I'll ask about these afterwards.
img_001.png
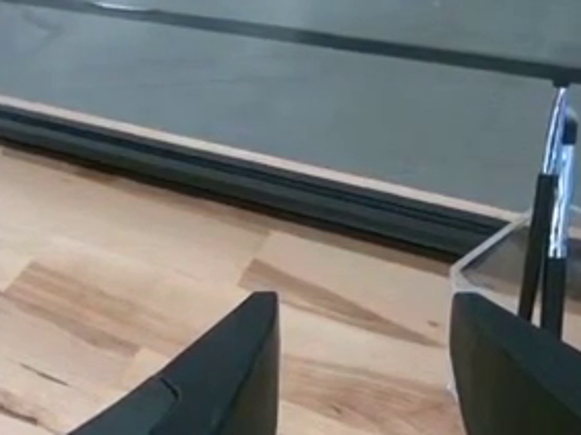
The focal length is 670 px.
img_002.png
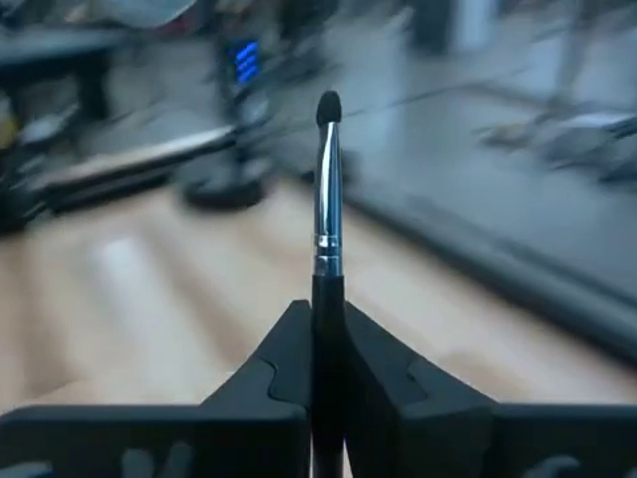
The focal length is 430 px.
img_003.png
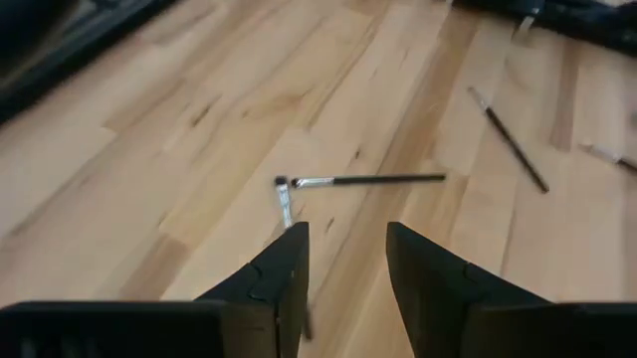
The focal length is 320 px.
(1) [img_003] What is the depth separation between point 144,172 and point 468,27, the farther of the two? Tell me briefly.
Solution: The extra depth of point 468,27 over point 144,172 is 0.145 m.
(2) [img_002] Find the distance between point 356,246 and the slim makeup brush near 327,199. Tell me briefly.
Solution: The estimated distance from the slim makeup brush near 327,199 to point 356,246 is 0.358 m.
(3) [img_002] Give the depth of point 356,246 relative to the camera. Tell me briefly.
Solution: The distance between the lens and point 356,246 is 0.456 m.
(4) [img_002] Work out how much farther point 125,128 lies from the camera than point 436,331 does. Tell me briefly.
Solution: How much farther point 125,128 is than point 436,331 from the camera: 3.027 m.
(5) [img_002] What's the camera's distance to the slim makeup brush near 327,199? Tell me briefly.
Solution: The z-distance from the camera to the slim makeup brush near 327,199 is 0.100 m.
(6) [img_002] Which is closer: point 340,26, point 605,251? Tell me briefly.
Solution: The nearer to the camera, of point 340,26 and point 605,251, is point 605,251.
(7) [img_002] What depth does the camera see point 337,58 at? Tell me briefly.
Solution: In camera coordinates, point 337,58 has a depth of 5.219 m.
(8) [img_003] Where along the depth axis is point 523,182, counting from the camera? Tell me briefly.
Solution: The camera sees point 523,182 at a depth of 0.301 m.
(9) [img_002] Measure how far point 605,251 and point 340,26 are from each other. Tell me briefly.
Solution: A straight line from point 605,251 to point 340,26 would be 4.409 m long.
